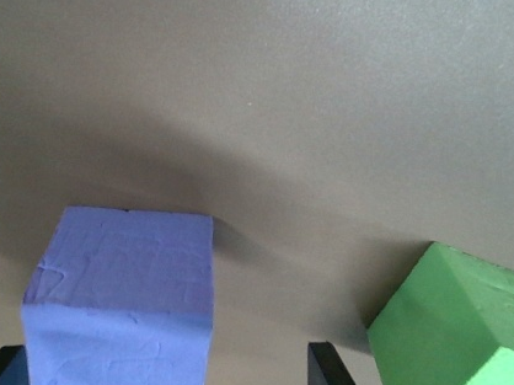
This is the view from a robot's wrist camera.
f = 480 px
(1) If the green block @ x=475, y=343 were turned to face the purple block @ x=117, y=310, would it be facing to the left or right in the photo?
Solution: left
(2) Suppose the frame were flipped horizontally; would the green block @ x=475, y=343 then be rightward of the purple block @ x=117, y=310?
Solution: no
